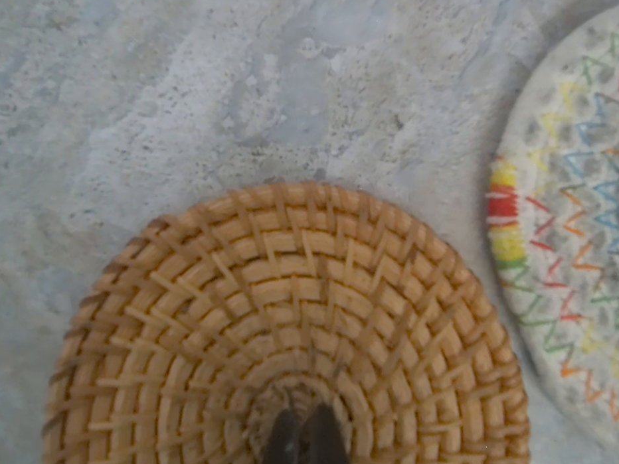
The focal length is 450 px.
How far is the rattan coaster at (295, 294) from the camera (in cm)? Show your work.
Real size ≈ 10.4 cm
Edges: (54, 375), (520, 375)
Size in the image = 520 - 54 = 466 px
Depth = focal length · real size / size in the image = 450 · 10.4 / 466 = 10.0 cm
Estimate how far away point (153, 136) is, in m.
0.107
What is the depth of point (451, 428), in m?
0.100
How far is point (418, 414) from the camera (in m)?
0.100
